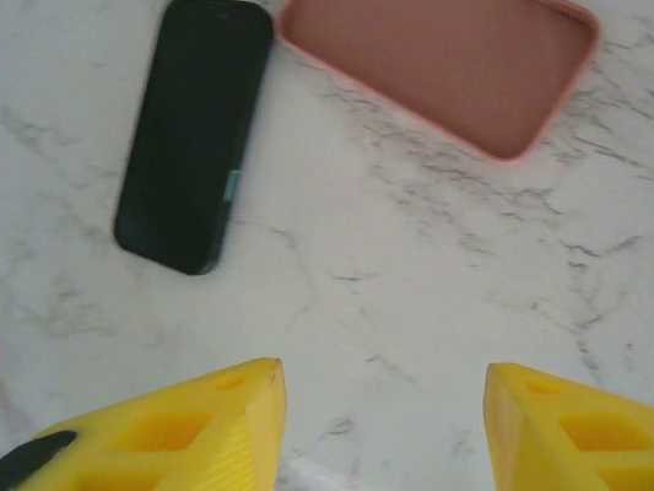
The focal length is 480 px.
Should the camera pan left to bring the black phone to the centre of the shot?

Yes.

Would a person facing the camera need to reach to their right to get the black phone?

Yes.

If the two vertical halves of the frame changed places, would the part of the phone case @ 469,46 be found to the left of the centre line?

Yes.

